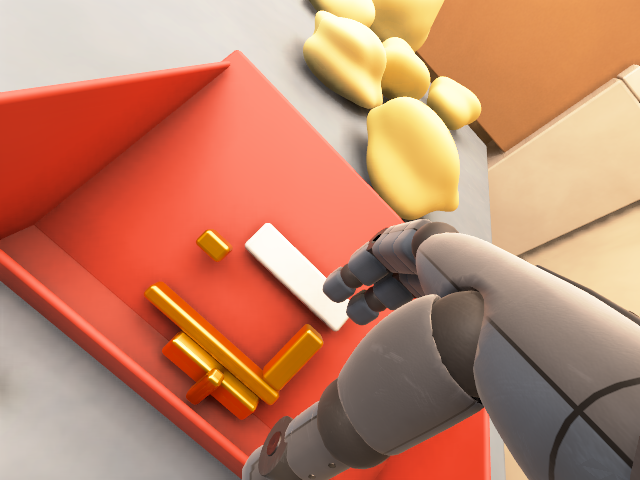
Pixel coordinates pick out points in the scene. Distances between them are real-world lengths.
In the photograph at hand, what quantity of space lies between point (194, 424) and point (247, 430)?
4.6 cm

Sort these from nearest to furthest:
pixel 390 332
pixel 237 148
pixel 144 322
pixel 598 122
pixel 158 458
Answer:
pixel 390 332 < pixel 158 458 < pixel 144 322 < pixel 237 148 < pixel 598 122

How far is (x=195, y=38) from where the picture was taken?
16.31 inches

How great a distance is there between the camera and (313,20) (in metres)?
0.755

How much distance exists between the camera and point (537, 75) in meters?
1.308

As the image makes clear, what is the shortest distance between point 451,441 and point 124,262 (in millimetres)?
247

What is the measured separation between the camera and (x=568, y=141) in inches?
52.27

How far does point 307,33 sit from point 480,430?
0.765 meters

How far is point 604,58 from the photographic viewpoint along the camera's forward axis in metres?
1.204

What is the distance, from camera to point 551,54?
1.257 meters

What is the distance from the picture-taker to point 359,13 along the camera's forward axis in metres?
0.760

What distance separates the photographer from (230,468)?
7.60 inches

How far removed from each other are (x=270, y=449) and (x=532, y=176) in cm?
172.5

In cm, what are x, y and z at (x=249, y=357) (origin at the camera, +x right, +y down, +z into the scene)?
(-4.9, 8.2, 21.7)

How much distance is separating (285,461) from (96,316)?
160 mm

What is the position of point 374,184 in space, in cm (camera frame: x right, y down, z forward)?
(8.6, -8.8, 49.0)

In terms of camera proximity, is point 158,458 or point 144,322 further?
point 144,322

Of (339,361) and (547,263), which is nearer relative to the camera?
(339,361)

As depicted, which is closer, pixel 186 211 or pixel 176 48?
pixel 186 211

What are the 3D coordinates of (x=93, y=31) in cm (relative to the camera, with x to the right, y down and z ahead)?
(-22.8, -21.0, 31.2)

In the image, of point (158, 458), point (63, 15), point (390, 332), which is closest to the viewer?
point (390, 332)

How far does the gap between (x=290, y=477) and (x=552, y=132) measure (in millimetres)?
1684

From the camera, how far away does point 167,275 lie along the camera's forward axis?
208 mm
